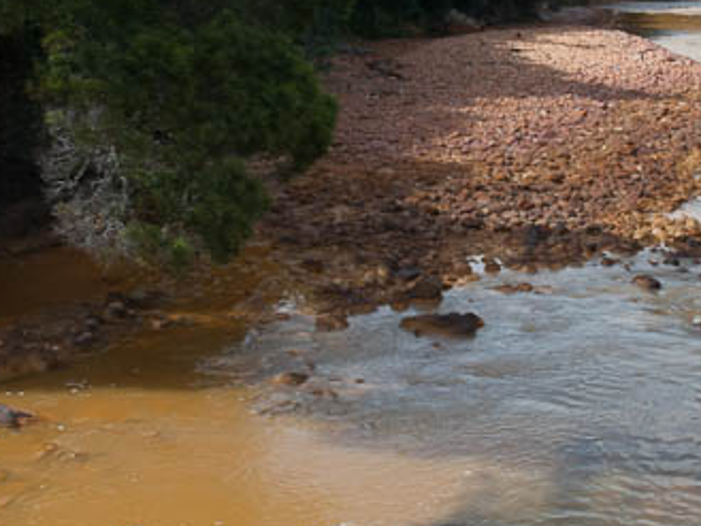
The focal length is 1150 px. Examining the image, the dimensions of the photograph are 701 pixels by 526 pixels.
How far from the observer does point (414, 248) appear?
53.8 feet

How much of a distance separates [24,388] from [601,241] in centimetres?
865

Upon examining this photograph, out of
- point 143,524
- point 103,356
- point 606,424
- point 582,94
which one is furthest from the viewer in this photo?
point 582,94

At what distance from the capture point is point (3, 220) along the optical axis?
1638 centimetres

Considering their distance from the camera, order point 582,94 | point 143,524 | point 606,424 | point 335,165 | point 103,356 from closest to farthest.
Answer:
point 143,524
point 606,424
point 103,356
point 335,165
point 582,94

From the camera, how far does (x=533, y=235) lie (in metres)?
17.0

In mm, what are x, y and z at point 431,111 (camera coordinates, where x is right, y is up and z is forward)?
(1916, 3569, 26875)

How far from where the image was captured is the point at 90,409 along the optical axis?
11120 mm

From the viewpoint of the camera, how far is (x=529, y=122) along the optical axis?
2542cm

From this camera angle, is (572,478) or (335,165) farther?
(335,165)

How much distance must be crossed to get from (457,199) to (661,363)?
24.1 feet

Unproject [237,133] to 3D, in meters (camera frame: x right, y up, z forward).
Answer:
(-1.18, 1.39, 12.37)

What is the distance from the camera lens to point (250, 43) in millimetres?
12738

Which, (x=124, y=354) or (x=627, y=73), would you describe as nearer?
(x=124, y=354)

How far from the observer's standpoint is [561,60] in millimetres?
36240

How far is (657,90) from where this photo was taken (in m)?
30.6

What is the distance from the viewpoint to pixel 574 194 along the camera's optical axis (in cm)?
1940

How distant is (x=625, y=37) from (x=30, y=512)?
38.7 m

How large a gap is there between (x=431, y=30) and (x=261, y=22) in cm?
3395

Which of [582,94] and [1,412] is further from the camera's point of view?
[582,94]

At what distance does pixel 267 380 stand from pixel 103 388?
157 cm

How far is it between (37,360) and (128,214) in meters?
1.74

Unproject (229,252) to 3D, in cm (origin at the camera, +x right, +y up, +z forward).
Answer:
(-123, 12, 1216)
